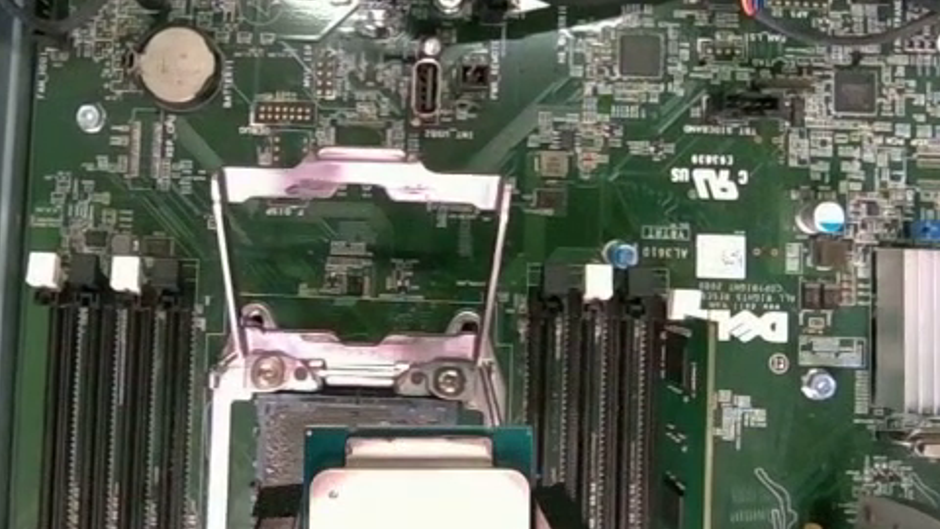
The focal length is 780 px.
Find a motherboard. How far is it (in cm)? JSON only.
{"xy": [670, 238], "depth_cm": 20.5}
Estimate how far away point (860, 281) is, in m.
0.204
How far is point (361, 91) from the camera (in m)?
0.208
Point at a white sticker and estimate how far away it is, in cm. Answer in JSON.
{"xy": [717, 251], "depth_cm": 20.4}
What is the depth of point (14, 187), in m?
0.202
